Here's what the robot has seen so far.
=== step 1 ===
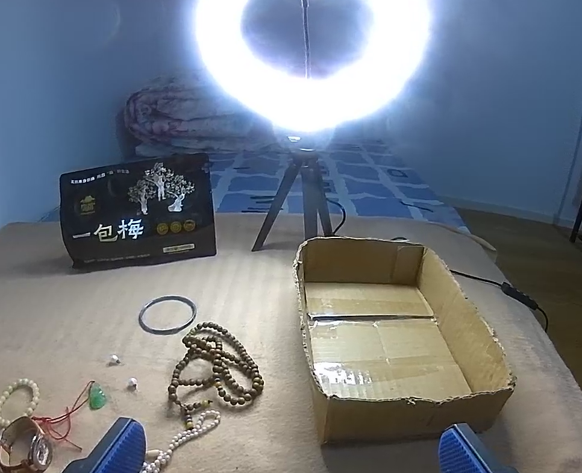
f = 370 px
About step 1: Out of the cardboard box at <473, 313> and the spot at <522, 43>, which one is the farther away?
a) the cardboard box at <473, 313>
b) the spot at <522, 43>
b) the spot at <522, 43>
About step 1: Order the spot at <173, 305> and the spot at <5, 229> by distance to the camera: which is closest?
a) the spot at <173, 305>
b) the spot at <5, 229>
a) the spot at <173, 305>
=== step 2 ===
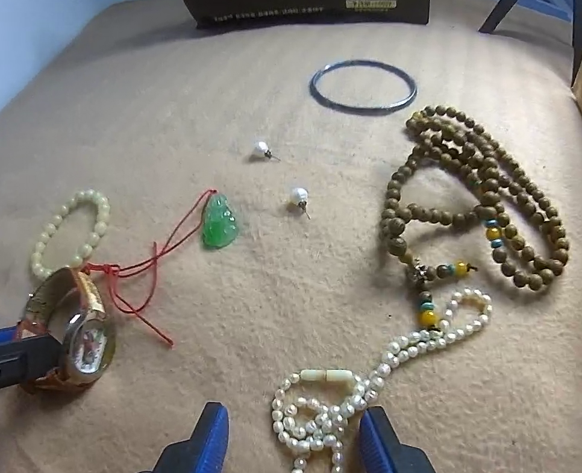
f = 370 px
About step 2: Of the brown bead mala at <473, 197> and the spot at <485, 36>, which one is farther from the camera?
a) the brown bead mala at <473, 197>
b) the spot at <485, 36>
b) the spot at <485, 36>
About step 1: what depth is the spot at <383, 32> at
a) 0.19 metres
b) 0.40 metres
b) 0.40 metres
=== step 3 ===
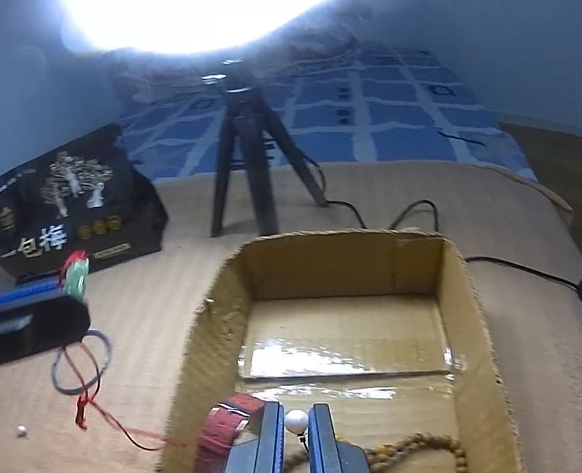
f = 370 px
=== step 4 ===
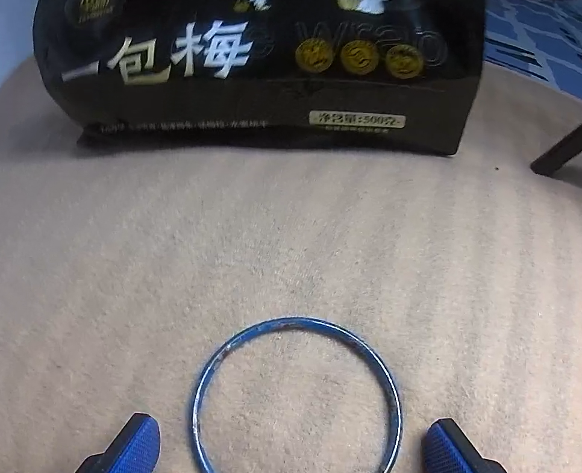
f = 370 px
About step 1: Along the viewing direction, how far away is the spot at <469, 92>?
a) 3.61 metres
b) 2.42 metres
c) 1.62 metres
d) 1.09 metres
c) 1.62 metres
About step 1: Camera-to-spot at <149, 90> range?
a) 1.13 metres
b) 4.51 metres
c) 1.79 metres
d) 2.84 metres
a) 1.13 metres
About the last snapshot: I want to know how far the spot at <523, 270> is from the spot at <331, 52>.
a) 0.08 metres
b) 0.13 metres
b) 0.13 metres
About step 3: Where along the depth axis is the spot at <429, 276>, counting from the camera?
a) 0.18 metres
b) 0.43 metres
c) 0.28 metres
c) 0.28 metres
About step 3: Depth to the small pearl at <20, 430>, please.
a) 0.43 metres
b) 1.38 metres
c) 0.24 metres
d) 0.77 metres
c) 0.24 metres
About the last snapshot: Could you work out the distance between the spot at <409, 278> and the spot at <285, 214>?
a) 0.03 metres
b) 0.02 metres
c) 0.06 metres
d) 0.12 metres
c) 0.06 metres
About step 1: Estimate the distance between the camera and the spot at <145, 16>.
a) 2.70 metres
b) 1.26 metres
b) 1.26 metres
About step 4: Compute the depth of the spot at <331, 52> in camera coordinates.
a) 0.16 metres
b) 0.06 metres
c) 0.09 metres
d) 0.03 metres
a) 0.16 metres
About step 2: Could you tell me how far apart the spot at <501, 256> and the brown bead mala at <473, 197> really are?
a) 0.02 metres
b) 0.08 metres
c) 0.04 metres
c) 0.04 metres
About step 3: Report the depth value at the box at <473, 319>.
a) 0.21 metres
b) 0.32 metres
a) 0.21 metres
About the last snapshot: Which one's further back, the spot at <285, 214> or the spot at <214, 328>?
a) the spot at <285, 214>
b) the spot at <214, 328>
a) the spot at <285, 214>
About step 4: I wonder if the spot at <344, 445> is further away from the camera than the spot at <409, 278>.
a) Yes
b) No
b) No
